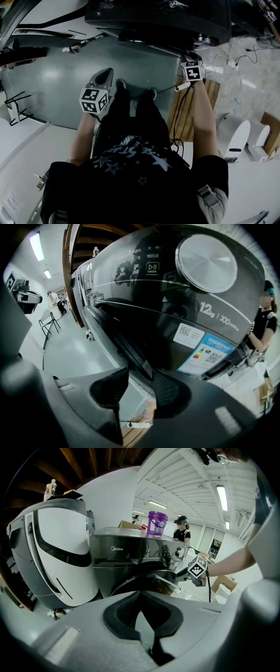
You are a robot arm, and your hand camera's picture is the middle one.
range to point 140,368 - 3.8 in
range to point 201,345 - 3.1 in
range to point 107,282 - 4.5 in
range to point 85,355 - 32.2 in
